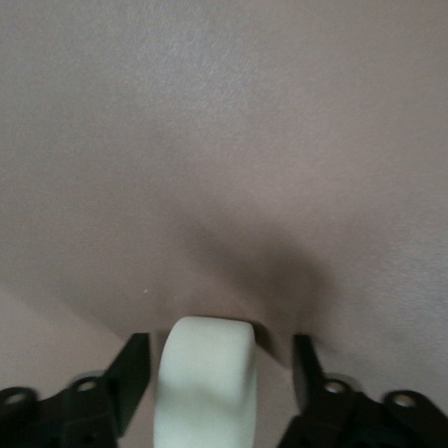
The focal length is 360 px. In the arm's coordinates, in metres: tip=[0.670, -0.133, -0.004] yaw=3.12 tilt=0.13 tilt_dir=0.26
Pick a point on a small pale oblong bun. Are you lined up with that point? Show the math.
Small pale oblong bun: pixel (204, 383)
Where the gripper would land: (220, 364)
Error right in the picture ≈ 0.003 m
Error up in the picture ≈ 0.016 m (measured parallel to the ground, though from here the point appears below the landing spot)
Picture right, in the arm's axes = (cos(yaw), sin(yaw)) = (cos(3.12), sin(3.12)) = (-1.000, 0.022)
Picture up, in the arm's axes = (-sin(yaw), cos(yaw)) = (-0.022, -1.000)
Move = error right × picture right + error up × picture up = 0.003 × (-1.000, 0.022) + 0.016 × (-0.022, -1.000) = (-0.003, -0.016) m
New position = tip + move = (0.670, -0.133) + (-0.003, -0.016) = (0.667, -0.149) m
Length of the move = √((-0.003)² + (-0.016)²) = 0.016 m
Lined up (within 0.02 m)? 0.016 < 0.02, so yes
